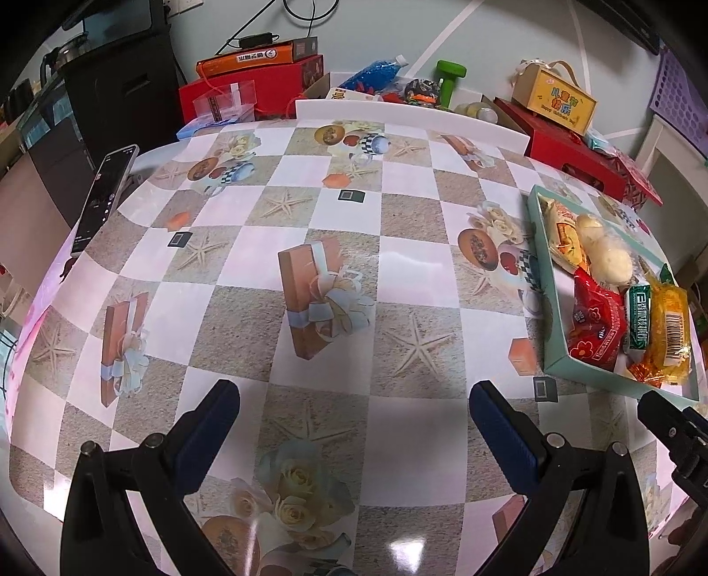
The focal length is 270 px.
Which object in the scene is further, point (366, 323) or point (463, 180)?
point (463, 180)

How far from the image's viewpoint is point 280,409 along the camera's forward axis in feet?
0.493

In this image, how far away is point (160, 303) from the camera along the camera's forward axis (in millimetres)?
185

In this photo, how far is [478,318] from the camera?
0.187 meters

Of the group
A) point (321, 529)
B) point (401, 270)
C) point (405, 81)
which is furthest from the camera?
point (405, 81)

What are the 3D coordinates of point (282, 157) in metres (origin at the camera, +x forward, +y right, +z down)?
(0.294, -0.086, -0.182)

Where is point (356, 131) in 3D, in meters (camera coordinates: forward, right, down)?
(0.318, 0.005, -0.237)

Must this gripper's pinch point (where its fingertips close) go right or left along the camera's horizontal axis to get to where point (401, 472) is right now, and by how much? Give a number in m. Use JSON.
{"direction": "right", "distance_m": 0.028}

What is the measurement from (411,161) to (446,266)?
17.0 centimetres

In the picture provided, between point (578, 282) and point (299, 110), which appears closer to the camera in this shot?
point (578, 282)

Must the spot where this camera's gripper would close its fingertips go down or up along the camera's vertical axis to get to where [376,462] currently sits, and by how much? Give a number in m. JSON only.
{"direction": "down", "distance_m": 0.054}

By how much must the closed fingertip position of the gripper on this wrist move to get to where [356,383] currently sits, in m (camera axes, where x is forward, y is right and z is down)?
(0.030, 0.002, 0.013)

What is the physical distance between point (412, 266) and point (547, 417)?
0.520 feet

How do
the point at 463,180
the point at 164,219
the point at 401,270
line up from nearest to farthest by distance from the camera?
the point at 401,270 < the point at 164,219 < the point at 463,180

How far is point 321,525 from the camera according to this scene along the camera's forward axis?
114 mm

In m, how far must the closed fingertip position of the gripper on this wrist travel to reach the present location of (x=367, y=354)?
0.042

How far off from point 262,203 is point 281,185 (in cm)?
3.4

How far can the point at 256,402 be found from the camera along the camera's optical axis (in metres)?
0.151

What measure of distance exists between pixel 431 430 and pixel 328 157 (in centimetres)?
30.4

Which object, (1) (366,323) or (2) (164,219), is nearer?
(1) (366,323)

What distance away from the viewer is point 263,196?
0.831 feet

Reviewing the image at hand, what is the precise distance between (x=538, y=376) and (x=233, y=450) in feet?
0.702

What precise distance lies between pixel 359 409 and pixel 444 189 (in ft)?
0.809

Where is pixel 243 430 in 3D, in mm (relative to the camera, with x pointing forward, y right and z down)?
(142, -66, 75)

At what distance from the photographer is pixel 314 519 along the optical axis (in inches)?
4.58

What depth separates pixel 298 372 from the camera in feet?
0.534

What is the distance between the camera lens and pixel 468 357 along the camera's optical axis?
0.170 m
